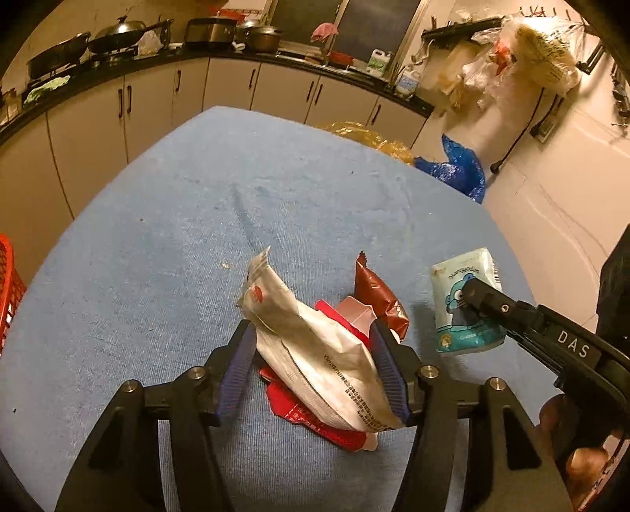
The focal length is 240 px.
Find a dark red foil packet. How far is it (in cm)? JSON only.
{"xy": [370, 290], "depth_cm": 15.9}
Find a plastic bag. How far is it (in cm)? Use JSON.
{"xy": [462, 173], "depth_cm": 65.8}
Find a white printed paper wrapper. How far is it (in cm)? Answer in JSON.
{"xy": [335, 365], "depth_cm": 10.5}
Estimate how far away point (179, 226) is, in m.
0.183
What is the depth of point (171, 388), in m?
0.066
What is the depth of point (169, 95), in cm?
84.5
